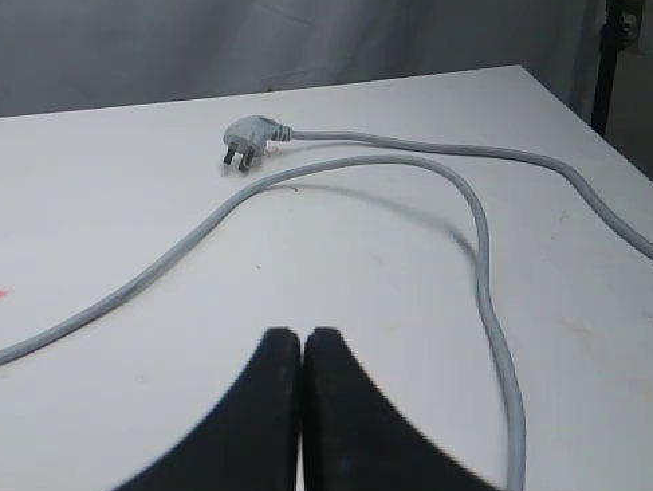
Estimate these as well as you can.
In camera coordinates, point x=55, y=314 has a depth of 41.1 cm.
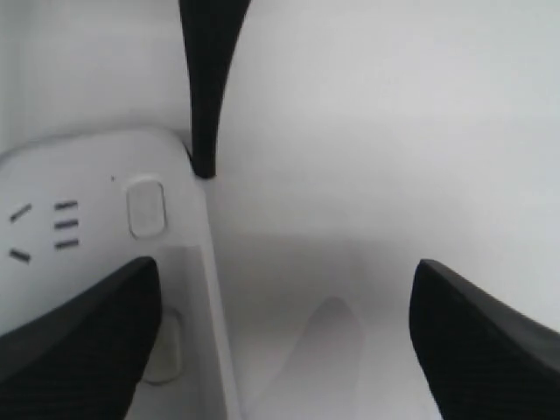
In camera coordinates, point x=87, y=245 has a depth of 13.3 cm.
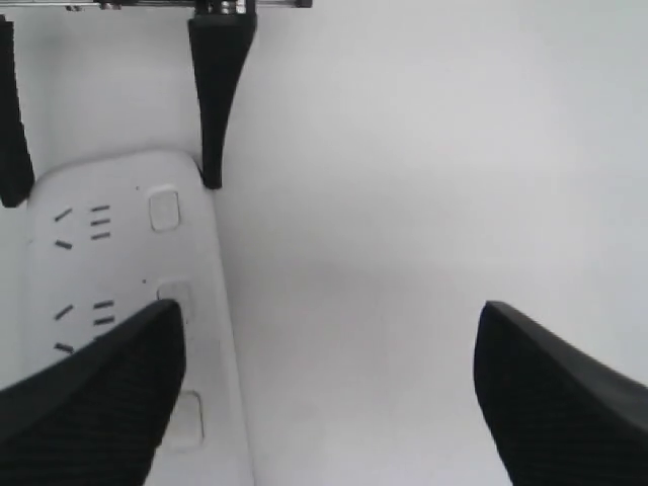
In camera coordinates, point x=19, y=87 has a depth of 25.4 cm.
